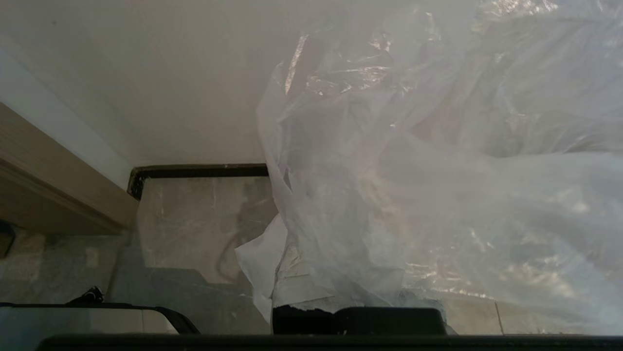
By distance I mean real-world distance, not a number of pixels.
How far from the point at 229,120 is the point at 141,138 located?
209mm

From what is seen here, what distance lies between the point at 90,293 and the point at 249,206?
0.338 m

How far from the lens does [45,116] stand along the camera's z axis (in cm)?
52.4

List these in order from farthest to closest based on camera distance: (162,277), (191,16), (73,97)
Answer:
(162,277), (73,97), (191,16)

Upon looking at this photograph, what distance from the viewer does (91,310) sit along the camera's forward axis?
0.415 m

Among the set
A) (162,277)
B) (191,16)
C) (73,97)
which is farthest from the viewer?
(162,277)

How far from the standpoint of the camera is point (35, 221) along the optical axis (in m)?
0.633

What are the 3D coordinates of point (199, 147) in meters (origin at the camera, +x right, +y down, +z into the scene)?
(-0.250, -0.061, 0.695)

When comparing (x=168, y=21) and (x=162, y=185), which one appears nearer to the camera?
(x=168, y=21)

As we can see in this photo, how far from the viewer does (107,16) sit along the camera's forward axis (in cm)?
40.8

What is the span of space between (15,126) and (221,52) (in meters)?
0.323

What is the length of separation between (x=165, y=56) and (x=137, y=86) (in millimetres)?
95

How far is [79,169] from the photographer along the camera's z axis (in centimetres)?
57.7

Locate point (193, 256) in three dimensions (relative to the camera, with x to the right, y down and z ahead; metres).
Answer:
(-0.263, 0.178, 0.691)

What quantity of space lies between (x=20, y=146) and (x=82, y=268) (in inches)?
13.17

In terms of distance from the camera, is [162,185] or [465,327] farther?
[162,185]

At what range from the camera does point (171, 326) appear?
40.9 cm

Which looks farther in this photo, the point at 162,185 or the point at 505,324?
the point at 162,185

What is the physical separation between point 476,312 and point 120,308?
618 mm

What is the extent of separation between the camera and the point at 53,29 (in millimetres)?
425

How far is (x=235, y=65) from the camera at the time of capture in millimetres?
482

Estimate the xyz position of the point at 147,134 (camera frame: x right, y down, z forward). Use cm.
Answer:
(-34.3, -8.4, 65.1)

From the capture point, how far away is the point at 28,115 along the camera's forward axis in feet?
1.623
